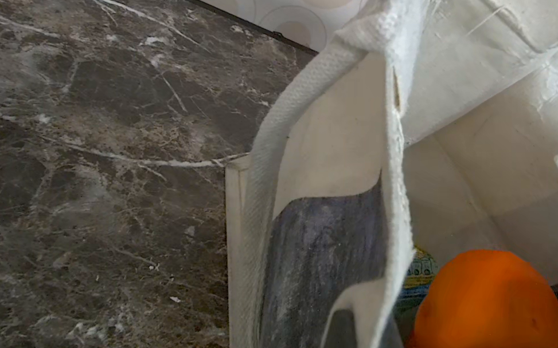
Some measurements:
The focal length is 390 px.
3D distance between the surface at (521,280) and the surface at (185,74) ... 35.2 cm.
the surface at (521,280) depth estimate ... 18.3 cm.
range to the surface at (185,74) ... 41.8 cm.
viewer distance to the surface at (149,29) ... 42.7 cm.
the surface at (146,105) depth ... 38.3 cm.
depth of the surface at (96,206) ... 32.5 cm.
range to the surface at (40,104) ... 34.4 cm.
